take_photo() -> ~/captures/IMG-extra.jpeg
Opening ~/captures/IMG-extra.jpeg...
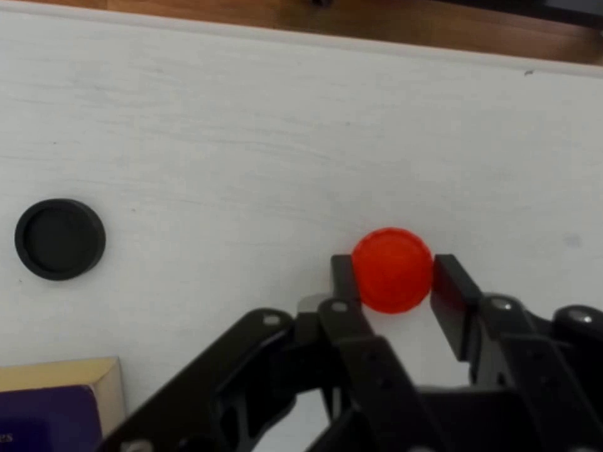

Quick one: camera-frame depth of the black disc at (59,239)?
18.1 centimeters
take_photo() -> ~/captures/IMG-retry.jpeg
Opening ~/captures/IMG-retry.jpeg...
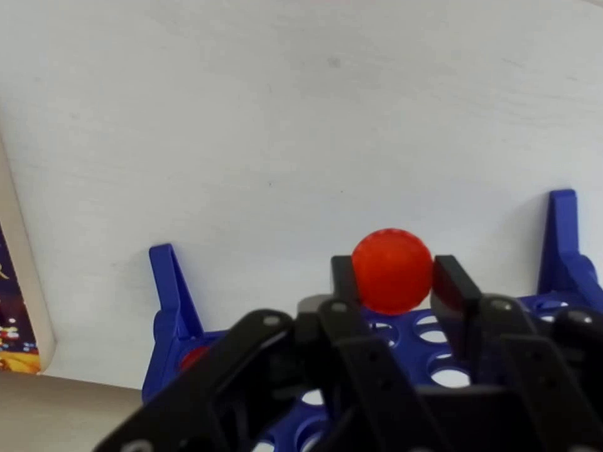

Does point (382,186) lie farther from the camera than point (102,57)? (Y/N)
Y
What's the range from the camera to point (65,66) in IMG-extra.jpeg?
18.1 centimeters
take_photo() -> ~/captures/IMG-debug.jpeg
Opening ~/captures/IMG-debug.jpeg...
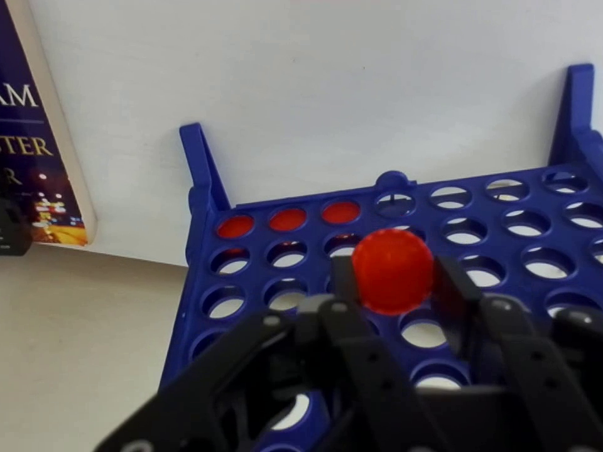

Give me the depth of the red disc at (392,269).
16.9 centimeters
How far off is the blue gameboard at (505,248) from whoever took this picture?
24.9 centimeters
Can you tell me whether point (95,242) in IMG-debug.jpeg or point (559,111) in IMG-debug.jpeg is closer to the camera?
Point (559,111) in IMG-debug.jpeg
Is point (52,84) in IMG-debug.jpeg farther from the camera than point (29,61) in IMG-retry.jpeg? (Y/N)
Y
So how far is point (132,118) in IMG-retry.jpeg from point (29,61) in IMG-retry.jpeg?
5.7 centimeters
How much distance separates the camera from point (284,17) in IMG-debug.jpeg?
27.8 centimeters
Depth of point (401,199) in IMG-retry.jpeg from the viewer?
29.4 centimeters
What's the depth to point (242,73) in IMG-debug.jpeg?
30.1 centimeters
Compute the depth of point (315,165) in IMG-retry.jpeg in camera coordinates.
28.2 centimeters
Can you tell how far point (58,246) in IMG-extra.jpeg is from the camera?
18.1 centimeters
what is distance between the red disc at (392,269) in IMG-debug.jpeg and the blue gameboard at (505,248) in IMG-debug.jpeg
11.1 centimeters
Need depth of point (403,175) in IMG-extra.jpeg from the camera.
18.2 centimeters
